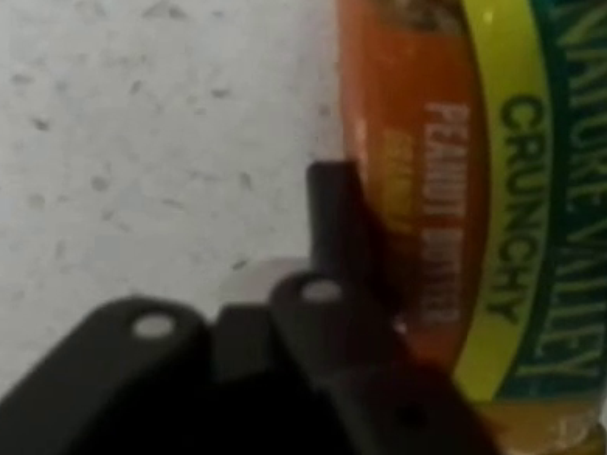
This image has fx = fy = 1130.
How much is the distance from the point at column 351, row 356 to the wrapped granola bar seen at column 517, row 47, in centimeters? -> Approximately 4.2 centimeters
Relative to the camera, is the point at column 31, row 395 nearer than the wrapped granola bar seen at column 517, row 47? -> Yes
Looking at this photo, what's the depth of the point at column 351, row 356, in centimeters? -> Approximately 11.3 centimeters
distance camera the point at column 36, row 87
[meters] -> Approximately 0.170 meters
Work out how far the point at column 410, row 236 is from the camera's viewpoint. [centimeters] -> Approximately 14.7 centimeters
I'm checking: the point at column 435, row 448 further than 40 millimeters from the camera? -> Yes
